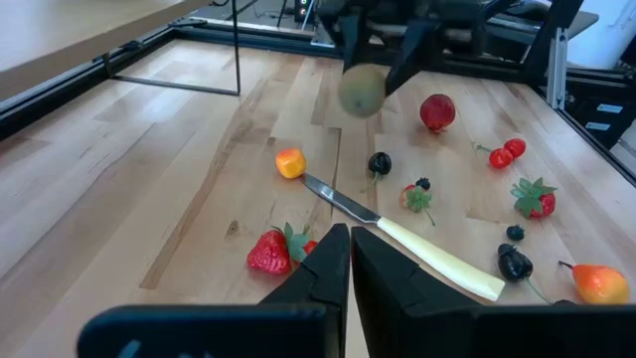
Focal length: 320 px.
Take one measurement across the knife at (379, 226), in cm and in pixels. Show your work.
Physical size ≈ 18.9 cm
Edge pixels: (307, 187), (500, 294)
Apparent size = √((500 − 307)² + (294 − 187)²) = 221 px
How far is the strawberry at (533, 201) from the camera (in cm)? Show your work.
Physical size ≈ 3.4 cm
Edge pixels: (533, 183), (533, 217)
Apparent size = 217 − 183 = 34 px
Depth = focal length × physical size / apparent size = 320 × 3.4 / 34 = 32.0 cm
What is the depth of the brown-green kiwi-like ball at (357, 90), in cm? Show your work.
Physical size ≈ 4.8 cm
Edge pixels: (338, 90), (385, 90)
Apparent size = 385 − 338 = 47 px
Depth = focal length × physical size / apparent size = 320 × 4.8 / 47 = 32.7 cm
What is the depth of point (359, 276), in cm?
9.2
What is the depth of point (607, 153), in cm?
44.9
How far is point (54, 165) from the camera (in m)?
0.32
